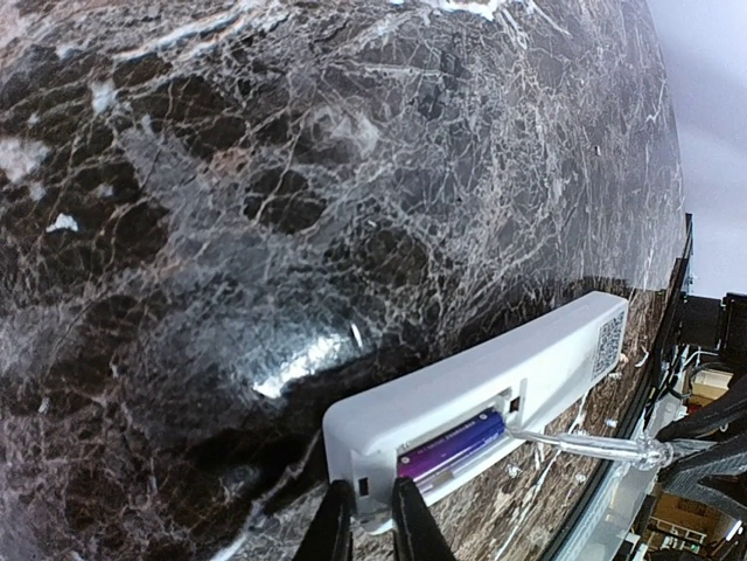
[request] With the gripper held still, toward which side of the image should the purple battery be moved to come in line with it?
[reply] left
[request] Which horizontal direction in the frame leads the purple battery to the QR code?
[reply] right
